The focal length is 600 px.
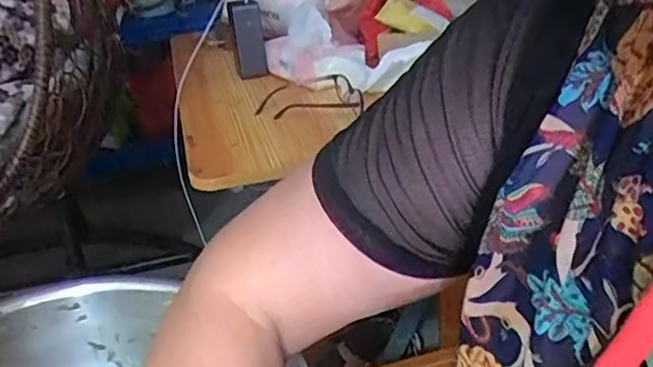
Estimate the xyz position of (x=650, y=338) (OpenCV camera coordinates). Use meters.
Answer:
(0.101, 0.048, 0.185)

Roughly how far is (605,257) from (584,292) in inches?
0.63

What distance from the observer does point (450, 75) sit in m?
0.254

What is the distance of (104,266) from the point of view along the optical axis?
92.20 inches

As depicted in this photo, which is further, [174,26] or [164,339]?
[174,26]

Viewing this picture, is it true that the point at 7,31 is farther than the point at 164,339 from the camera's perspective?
Yes

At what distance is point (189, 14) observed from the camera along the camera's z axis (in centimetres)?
223.9

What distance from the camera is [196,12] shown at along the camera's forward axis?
2.274 m

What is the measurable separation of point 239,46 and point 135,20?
1065 mm

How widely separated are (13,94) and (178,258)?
98.4 centimetres

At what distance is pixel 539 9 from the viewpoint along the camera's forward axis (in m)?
0.237

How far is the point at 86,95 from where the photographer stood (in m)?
1.116

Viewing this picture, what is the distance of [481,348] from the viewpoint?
0.263 m

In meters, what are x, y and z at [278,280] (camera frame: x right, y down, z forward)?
(-0.025, 0.050, 0.310)

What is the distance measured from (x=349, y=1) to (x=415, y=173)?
0.903 metres

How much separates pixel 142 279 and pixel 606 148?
1.659ft

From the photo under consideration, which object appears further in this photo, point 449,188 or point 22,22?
point 22,22

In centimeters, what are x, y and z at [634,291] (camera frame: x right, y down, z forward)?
(10.3, 3.6, 19.9)

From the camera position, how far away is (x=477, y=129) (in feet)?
0.810

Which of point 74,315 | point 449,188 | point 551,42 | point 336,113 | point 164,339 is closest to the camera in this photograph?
point 551,42

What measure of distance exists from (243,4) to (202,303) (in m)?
0.821

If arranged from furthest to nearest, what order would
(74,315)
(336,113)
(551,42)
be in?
(336,113) → (74,315) → (551,42)

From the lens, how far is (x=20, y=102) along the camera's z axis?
973mm
